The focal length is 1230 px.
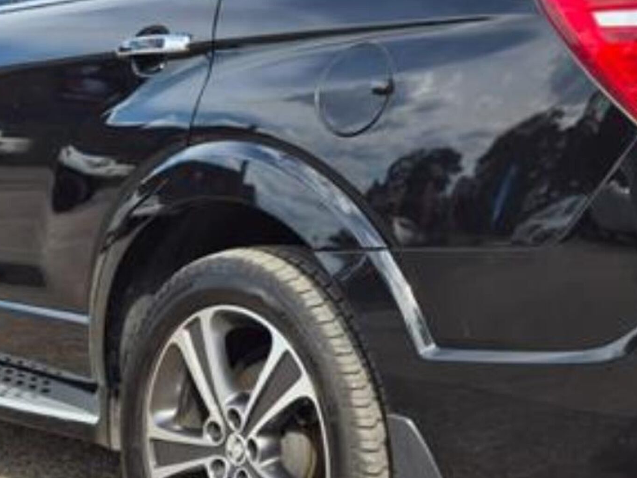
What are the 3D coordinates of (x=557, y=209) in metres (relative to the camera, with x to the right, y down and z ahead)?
(0.39, -0.05, 1.96)

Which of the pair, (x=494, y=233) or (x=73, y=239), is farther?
(x=73, y=239)

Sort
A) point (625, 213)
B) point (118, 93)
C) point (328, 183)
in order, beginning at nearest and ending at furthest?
point (625, 213), point (328, 183), point (118, 93)

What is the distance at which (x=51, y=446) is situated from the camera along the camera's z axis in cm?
383

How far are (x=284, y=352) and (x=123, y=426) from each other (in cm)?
53

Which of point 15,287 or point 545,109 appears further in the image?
point 15,287

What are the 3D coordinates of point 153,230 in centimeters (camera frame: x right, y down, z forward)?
(-35, -2, 267)

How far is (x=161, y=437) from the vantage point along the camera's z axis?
2591mm

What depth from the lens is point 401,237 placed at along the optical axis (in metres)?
2.13

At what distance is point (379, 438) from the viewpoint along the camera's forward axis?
217 cm

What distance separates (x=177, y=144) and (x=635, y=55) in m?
1.02

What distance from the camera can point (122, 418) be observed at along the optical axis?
105 inches

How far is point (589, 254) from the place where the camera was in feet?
6.34

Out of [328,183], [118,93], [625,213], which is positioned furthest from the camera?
[118,93]

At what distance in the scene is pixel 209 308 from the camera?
245 cm

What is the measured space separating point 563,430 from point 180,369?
0.89 meters

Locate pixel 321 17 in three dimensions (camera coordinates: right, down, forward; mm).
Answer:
(8, -419, 2328)

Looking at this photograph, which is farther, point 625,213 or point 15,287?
point 15,287

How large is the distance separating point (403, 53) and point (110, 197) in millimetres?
847

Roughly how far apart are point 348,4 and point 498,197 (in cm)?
52

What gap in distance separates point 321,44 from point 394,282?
0.49 meters

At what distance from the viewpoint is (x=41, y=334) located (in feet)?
9.86

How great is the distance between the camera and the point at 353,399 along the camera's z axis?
2.18 metres
